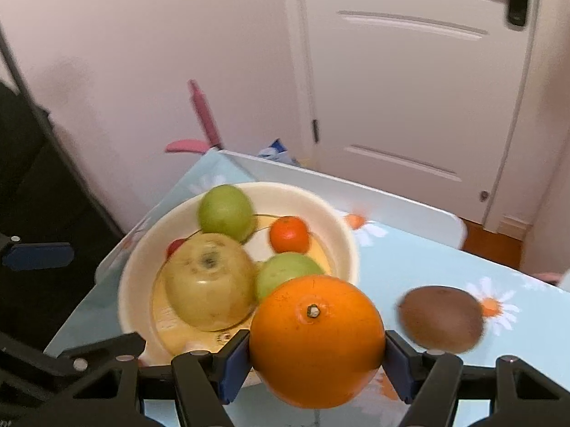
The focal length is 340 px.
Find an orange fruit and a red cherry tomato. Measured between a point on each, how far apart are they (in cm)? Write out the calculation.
Orange fruit: at (316, 334), depth ≈ 11.2 cm
Red cherry tomato: at (288, 231), depth ≈ 28.3 cm
Difference across the image ≈ 5.1 cm
Depth difference = 28.3 - 11.2 = 17.1 cm
Distance = √(difference across the image² + depth difference²) = √(5.1² + 17.1²) = 17.8 cm
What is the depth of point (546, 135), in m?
0.88
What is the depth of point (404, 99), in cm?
107.9
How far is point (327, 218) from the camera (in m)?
0.29
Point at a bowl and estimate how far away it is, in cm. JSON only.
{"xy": [270, 198], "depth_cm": 32.4}
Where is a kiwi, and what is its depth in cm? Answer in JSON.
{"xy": [442, 318], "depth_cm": 22.4}
